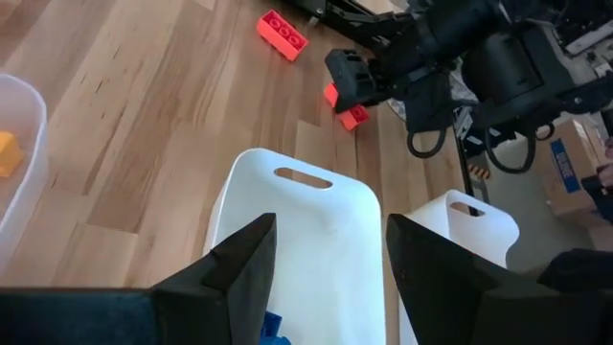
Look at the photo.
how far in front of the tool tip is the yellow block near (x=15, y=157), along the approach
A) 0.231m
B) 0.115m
B
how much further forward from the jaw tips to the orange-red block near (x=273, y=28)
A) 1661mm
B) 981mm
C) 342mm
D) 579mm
C
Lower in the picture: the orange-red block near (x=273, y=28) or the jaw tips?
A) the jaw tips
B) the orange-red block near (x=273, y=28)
A
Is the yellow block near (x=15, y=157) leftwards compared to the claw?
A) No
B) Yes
B
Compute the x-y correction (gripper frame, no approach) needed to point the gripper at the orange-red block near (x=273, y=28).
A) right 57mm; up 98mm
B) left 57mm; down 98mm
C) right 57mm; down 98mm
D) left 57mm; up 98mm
D
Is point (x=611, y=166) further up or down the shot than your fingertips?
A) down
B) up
B
